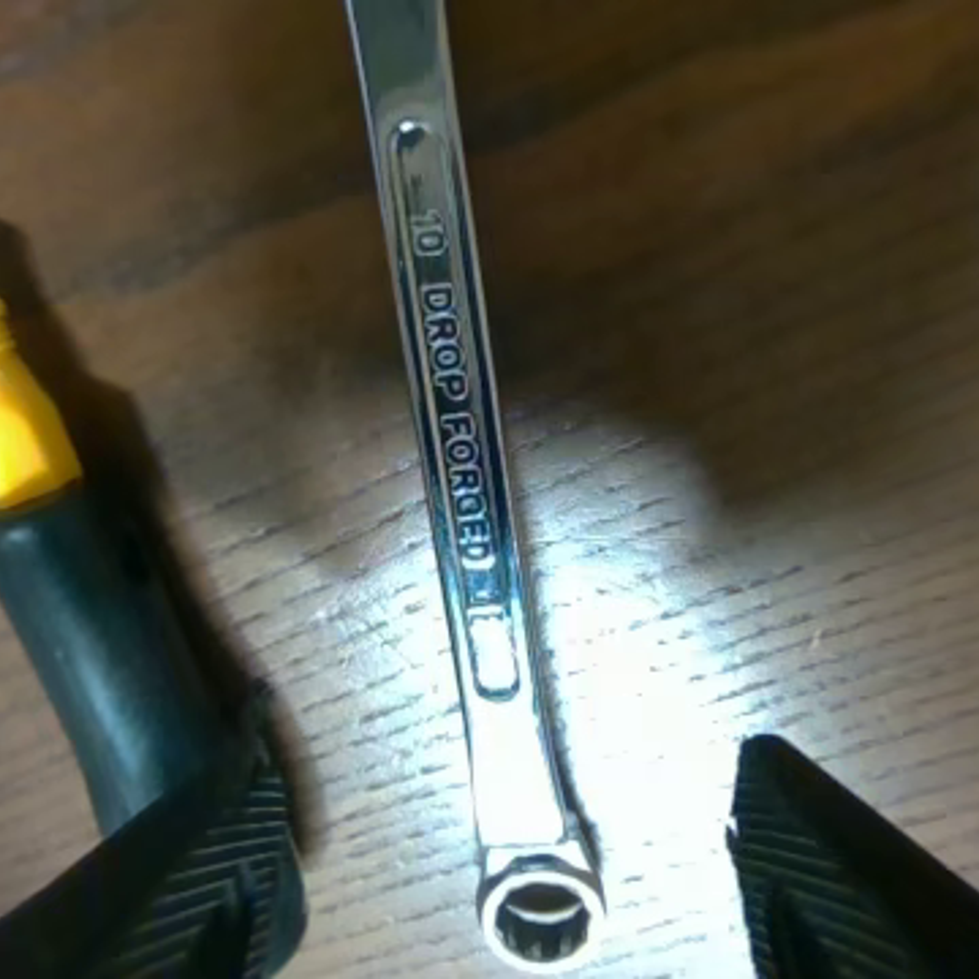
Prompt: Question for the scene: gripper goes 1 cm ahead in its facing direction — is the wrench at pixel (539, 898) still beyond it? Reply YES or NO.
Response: YES

